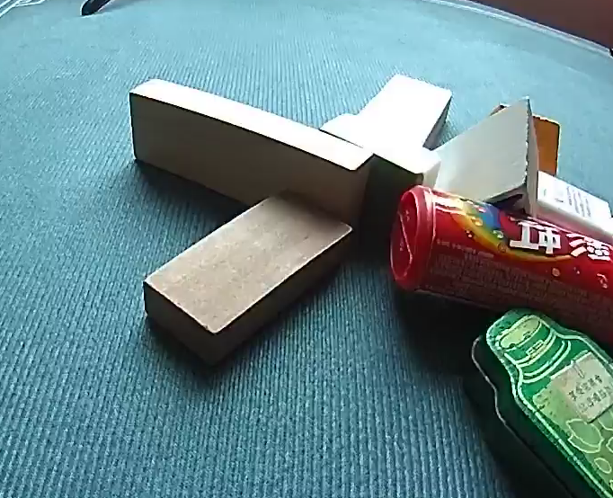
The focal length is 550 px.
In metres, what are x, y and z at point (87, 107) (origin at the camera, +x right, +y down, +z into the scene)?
(-0.100, -0.071, 0.244)

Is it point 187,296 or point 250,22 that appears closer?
point 187,296

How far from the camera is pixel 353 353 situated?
148 millimetres

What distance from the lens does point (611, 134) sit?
32.2 cm

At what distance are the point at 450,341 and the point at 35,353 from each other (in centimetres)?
11.7

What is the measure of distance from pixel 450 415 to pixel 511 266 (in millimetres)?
43

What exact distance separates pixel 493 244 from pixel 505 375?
0.115 feet

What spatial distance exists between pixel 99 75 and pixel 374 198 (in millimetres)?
180

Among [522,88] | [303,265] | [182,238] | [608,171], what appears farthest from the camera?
[522,88]

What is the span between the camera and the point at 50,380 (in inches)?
4.98

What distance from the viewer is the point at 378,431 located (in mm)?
130

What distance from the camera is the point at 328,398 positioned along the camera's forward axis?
0.443ft

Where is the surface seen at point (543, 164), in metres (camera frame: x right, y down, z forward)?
(0.102, -0.040, 0.223)

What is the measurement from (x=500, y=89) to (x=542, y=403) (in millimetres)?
260

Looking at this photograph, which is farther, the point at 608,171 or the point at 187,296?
the point at 608,171

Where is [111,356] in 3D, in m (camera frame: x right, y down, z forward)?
(-0.051, 0.027, 0.135)

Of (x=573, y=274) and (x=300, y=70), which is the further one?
(x=300, y=70)

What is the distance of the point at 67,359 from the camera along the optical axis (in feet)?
0.43

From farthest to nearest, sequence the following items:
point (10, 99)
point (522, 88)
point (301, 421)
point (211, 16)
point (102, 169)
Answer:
point (211, 16) → point (522, 88) → point (10, 99) → point (102, 169) → point (301, 421)

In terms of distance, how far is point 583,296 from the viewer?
14.6 cm

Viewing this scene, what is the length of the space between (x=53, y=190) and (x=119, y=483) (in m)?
0.12

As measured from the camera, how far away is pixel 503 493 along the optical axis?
0.12 meters

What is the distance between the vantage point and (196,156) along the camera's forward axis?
192 mm
